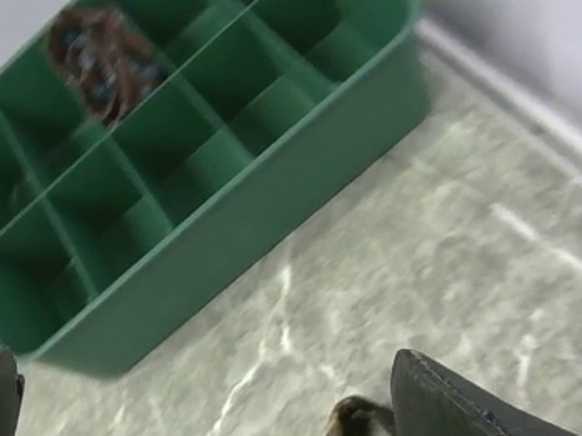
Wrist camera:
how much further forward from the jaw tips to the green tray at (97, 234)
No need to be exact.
~25cm

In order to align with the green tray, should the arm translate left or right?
left

